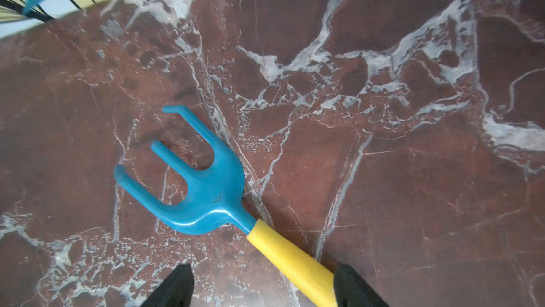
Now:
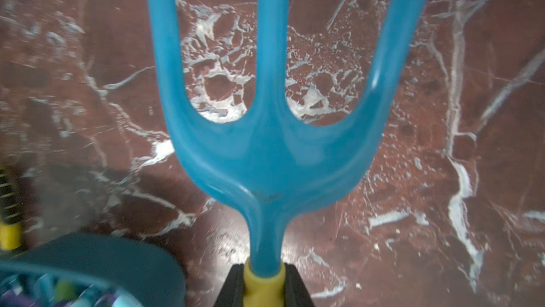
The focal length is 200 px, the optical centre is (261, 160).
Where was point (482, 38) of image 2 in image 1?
[281, 203]
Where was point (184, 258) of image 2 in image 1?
out of view
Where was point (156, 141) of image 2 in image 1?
out of view
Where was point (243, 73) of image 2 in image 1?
[101, 286]
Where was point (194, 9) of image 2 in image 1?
[50, 245]
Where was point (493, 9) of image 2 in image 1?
[279, 179]
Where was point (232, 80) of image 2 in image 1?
[94, 295]
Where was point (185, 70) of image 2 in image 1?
[54, 297]
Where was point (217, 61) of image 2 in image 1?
[78, 281]
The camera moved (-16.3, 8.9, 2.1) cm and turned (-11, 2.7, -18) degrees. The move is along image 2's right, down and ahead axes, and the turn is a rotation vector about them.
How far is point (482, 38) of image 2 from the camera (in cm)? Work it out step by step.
Match in image 1: (281, 203)
Lens distortion: small, but non-square pixels can throw off triangulation
Depth: about 14.9 cm
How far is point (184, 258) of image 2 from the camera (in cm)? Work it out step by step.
Match in image 1: out of view, so can't triangulate
Depth: about 20.1 cm
